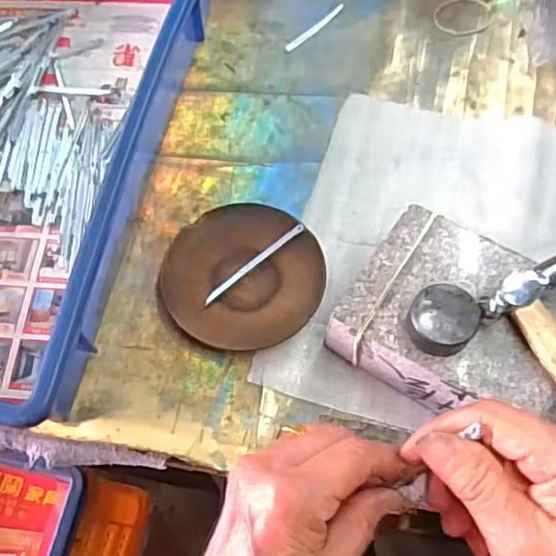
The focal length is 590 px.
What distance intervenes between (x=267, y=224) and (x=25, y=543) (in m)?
0.446

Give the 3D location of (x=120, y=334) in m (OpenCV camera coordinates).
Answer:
(-0.116, 0.043, 0.422)

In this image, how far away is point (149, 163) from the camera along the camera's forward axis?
47.2 cm

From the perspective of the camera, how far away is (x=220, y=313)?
41.8cm

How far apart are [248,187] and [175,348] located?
0.144 meters

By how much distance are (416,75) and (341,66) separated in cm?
6.5

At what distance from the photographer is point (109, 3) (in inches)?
22.09

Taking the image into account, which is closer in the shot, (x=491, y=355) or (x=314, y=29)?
(x=491, y=355)

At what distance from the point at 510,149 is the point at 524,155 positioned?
1.1 cm

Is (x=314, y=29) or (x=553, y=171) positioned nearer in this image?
(x=553, y=171)

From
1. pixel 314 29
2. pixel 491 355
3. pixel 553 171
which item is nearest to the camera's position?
pixel 491 355

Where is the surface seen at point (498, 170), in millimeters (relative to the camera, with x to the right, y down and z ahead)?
(170, -81, 468)

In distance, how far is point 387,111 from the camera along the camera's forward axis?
0.503m

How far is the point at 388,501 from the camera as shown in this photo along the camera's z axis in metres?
0.276

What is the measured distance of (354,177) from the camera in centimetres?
47.0

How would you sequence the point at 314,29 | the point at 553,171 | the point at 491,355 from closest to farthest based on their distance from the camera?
the point at 491,355, the point at 553,171, the point at 314,29

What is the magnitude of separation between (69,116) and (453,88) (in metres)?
0.326

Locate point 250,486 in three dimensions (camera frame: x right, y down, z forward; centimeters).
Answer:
(-1.2, 9.0, 24.6)

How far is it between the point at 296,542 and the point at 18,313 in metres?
0.287

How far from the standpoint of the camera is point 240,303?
42.2 centimetres

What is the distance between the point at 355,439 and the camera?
262mm

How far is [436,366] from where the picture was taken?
0.346 metres
